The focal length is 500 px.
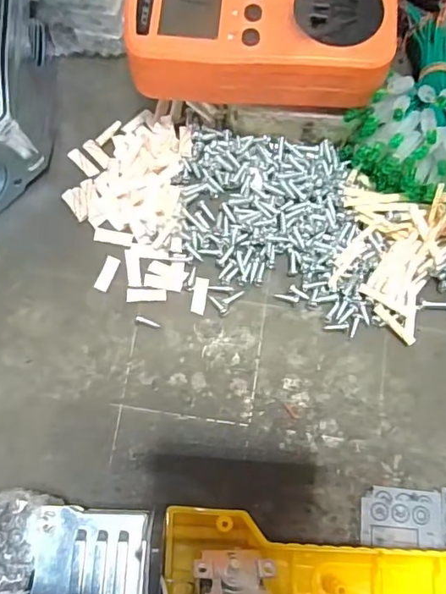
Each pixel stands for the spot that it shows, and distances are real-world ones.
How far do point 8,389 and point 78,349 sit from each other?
0.041 m

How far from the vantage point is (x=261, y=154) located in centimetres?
29.3

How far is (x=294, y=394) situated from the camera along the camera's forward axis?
263mm

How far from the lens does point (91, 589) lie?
19.8 centimetres

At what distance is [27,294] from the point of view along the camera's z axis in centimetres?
27.4

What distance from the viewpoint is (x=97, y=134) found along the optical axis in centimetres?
30.3

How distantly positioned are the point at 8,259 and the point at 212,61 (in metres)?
0.149

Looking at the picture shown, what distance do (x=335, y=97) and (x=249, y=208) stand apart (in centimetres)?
7.0

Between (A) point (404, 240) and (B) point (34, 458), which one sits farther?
(A) point (404, 240)

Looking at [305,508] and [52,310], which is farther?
[52,310]

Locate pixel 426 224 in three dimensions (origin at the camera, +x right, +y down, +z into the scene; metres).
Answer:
(0.109, -0.038, 0.275)

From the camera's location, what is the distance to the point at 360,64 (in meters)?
0.244

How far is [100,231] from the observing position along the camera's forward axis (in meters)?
0.283

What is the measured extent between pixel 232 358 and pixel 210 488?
6.8cm

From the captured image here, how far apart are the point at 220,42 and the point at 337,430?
0.199 m

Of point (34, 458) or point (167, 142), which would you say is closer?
point (34, 458)

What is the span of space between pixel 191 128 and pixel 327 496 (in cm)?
21.7

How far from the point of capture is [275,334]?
272 millimetres

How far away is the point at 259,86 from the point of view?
0.855 feet

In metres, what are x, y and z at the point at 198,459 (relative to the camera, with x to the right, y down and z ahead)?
(-0.013, 0.083, 0.249)

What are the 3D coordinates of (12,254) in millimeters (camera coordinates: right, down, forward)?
(-117, -23, 281)
